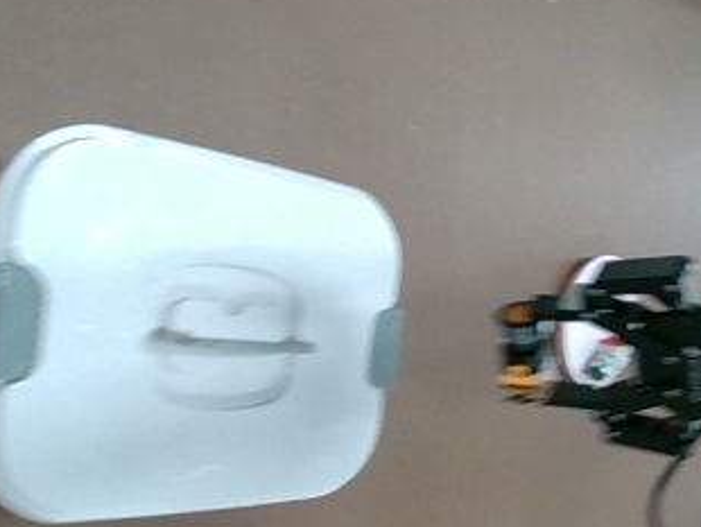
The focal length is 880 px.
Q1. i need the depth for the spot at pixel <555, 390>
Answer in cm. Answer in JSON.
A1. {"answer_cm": 53.9}

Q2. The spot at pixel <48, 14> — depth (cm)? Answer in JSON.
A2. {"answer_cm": 65.4}

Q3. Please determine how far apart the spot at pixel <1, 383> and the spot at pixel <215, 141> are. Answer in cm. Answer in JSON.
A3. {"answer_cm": 33.5}

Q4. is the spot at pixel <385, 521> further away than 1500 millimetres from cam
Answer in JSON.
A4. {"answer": false}

